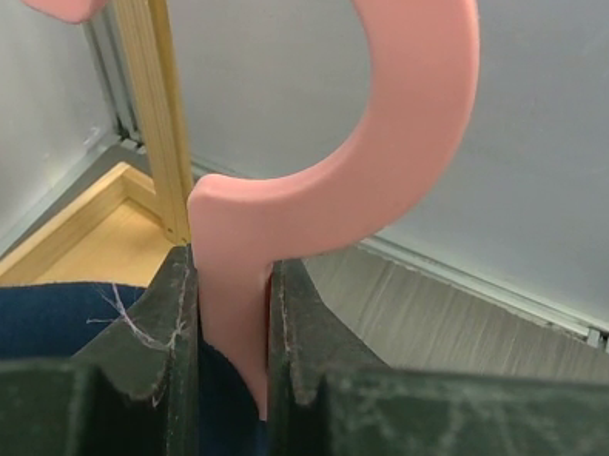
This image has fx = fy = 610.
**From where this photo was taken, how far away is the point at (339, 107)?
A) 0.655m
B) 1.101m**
A)

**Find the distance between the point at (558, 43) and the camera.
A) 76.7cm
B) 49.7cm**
B)

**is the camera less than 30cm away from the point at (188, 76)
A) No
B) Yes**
A)

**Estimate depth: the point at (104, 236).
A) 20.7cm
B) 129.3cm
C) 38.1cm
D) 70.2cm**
D)

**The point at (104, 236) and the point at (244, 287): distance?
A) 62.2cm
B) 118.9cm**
A)

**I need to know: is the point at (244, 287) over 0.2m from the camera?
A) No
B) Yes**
A)

